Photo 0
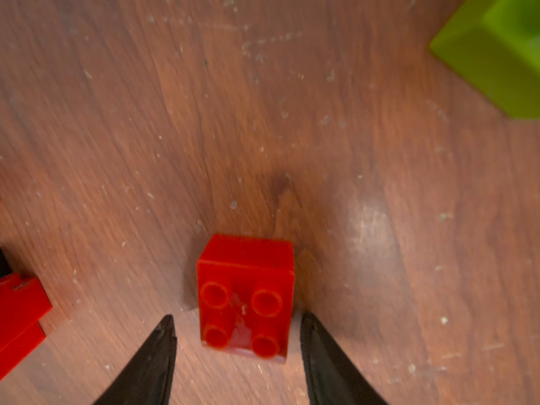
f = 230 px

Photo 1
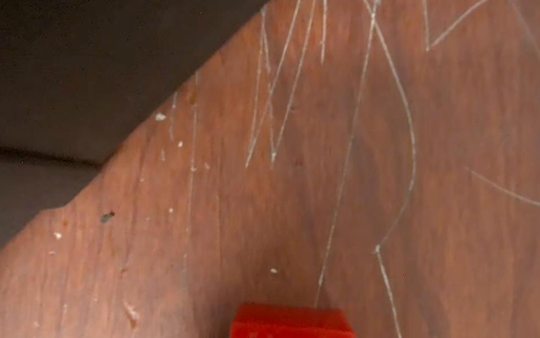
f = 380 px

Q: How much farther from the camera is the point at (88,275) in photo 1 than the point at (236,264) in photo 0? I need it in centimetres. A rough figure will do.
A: 4 centimetres.
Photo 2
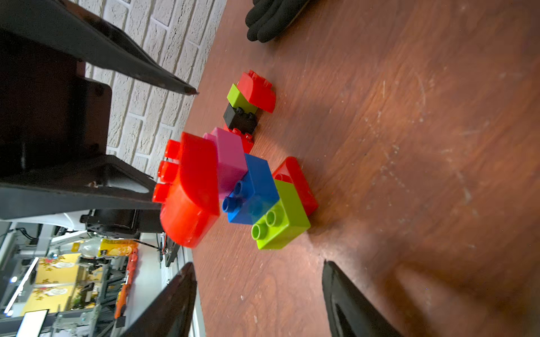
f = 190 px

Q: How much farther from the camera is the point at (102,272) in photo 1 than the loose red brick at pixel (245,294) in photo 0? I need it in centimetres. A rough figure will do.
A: 4 centimetres.
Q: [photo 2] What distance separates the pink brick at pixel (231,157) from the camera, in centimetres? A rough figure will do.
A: Approx. 11 centimetres.
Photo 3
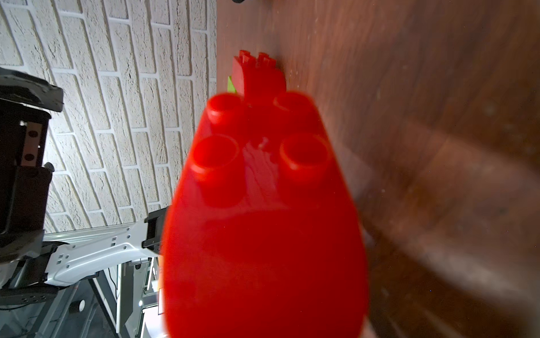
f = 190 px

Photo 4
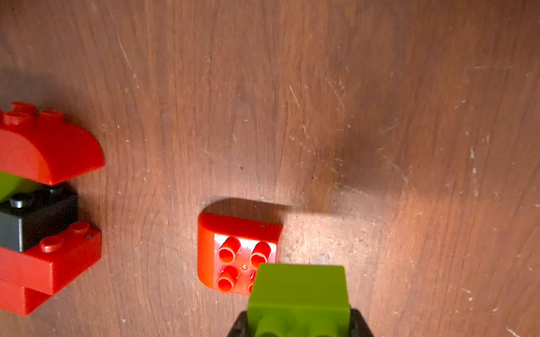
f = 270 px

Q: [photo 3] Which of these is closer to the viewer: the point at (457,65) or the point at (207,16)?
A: The point at (457,65).
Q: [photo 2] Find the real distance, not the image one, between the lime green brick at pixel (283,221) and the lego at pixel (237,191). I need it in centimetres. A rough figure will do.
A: Approx. 3 centimetres.
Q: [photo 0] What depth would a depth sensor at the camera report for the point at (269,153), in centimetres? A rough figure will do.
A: Approx. 8 centimetres.
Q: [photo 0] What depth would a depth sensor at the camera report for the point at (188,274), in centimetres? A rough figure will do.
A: Approx. 10 centimetres.
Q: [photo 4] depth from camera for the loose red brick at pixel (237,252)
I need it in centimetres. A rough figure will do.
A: Approx. 14 centimetres.
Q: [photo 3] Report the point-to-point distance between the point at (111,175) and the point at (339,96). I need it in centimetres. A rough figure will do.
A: Approx. 73 centimetres.
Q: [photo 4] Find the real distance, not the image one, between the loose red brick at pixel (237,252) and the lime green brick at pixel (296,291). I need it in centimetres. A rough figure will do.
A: Approx. 6 centimetres.
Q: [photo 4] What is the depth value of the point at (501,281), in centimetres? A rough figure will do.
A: Approx. 14 centimetres.
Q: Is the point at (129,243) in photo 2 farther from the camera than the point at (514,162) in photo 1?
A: Yes.
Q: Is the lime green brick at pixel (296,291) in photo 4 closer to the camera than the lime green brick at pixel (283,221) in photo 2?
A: Yes.
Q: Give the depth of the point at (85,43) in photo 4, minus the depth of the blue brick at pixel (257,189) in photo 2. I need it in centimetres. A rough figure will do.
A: 4 centimetres.
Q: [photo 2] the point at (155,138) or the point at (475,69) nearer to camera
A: The point at (475,69).
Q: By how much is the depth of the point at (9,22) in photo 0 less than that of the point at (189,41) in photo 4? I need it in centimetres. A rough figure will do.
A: 7 centimetres.
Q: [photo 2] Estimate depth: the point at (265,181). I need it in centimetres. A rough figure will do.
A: Approx. 12 centimetres.
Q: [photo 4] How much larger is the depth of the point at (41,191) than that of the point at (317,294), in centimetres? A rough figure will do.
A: Approx. 8 centimetres.
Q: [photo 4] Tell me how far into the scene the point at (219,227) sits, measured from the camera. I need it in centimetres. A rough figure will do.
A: Approx. 15 centimetres.
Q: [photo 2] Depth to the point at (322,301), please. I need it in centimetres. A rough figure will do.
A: Approx. 12 centimetres.
